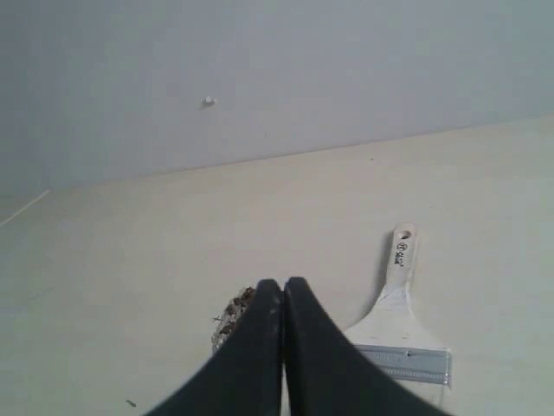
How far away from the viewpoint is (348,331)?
14.31 inches

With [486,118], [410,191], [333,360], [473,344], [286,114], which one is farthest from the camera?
[286,114]

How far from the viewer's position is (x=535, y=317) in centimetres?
32.7

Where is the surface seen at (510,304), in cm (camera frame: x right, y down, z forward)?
(18.7, 8.9, 34.4)

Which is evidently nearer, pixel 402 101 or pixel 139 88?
pixel 402 101

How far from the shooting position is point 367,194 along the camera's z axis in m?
0.550

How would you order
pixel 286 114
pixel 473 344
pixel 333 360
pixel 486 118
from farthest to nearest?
1. pixel 286 114
2. pixel 486 118
3. pixel 473 344
4. pixel 333 360

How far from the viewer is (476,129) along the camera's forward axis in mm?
613

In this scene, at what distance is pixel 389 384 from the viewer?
0.227 feet

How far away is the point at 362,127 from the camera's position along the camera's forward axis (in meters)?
0.685

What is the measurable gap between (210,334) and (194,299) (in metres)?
0.065

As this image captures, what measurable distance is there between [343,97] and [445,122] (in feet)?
0.511

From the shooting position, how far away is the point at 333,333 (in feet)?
0.287

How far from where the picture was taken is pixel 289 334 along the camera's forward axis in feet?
0.321

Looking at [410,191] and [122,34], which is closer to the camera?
[410,191]

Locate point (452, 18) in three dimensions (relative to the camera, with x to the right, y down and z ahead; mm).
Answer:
(229, -225, 559)

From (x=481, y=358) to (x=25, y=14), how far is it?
88.6cm

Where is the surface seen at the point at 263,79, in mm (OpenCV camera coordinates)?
(-20, -185, 697)

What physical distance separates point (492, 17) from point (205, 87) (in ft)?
1.460

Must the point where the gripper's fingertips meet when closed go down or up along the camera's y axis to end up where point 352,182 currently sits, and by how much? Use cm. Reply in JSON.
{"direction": "up", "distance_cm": 4.8}

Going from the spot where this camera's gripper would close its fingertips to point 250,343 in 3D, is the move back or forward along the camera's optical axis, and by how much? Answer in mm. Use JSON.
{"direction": "back", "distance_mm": 36}

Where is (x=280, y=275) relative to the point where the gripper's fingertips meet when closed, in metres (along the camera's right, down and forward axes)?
(0.004, 0.056, 0.344)

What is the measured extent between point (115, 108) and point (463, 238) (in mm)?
684

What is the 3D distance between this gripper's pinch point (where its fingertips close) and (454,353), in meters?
0.258

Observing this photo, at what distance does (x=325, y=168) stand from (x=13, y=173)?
2.752 ft

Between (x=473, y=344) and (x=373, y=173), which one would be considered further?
(x=373, y=173)

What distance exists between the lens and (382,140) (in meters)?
0.675
